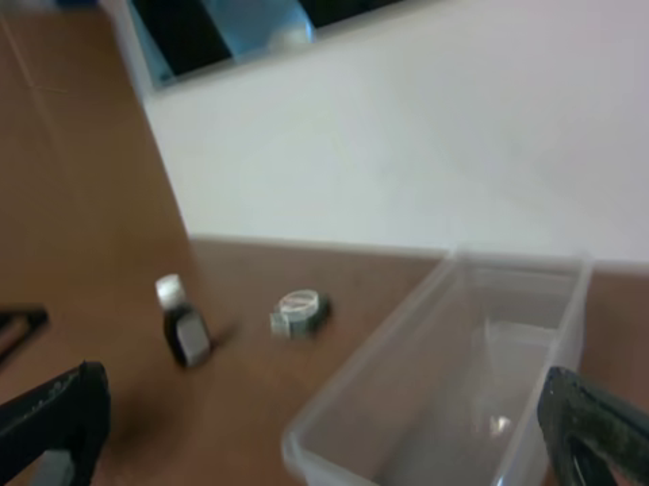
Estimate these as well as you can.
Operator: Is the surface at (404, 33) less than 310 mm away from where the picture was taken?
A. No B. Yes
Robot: A.
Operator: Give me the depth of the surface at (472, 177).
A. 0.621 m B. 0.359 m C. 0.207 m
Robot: A.
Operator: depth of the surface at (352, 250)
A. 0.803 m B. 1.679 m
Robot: A.
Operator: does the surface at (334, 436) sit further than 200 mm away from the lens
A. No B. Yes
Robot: B.
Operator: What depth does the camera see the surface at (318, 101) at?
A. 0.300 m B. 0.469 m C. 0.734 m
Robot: C.
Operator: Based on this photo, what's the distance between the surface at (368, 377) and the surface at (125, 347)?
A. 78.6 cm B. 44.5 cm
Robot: B.
